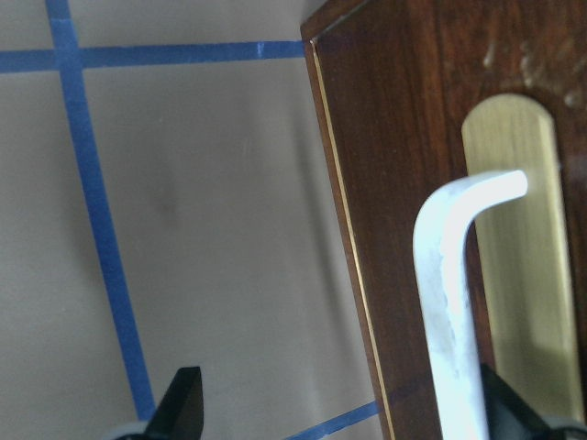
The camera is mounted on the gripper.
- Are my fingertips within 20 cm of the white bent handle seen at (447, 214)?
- yep
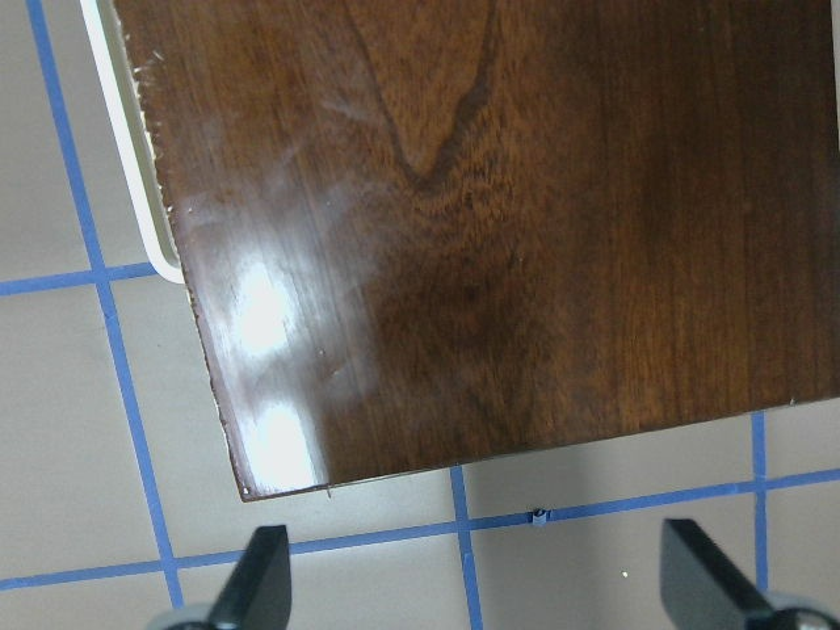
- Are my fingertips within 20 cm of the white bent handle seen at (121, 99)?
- nope
